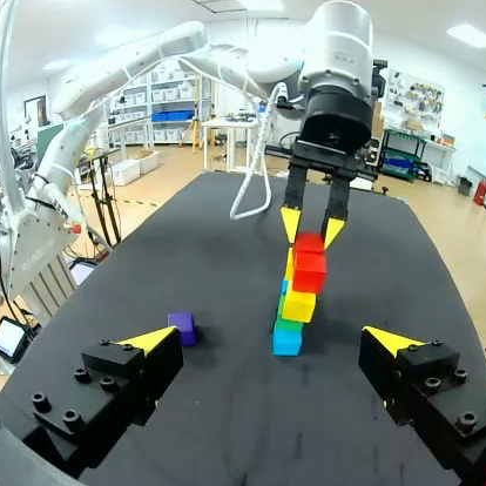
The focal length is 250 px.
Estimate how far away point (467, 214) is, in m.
2.832
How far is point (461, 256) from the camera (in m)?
1.900
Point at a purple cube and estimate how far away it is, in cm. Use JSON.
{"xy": [176, 319], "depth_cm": 27.1}
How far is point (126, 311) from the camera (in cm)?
30.0
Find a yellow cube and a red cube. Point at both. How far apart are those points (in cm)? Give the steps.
Yellow cube: at (299, 304), depth ≈ 24.3 cm
Red cube: at (310, 269), depth ≈ 23.7 cm
Difference across the image ≈ 3.8 cm
Depth difference = 24.3 − 23.7 = 0.6 cm
Distance = √(difference across the image² + depth difference²) = √(3.8² + 0.6²) = 3.8 cm
